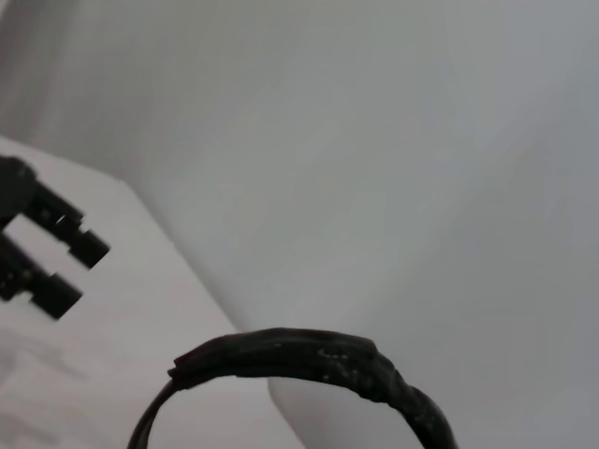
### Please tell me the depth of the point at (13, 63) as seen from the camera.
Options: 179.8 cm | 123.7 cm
123.7 cm

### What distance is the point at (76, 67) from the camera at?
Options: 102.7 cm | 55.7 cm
102.7 cm

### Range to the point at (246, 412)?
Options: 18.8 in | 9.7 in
18.8 in

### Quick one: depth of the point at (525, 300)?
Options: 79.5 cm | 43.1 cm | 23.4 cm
43.1 cm

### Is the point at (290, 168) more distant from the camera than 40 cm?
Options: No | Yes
Yes

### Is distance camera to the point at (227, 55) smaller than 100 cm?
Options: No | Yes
Yes

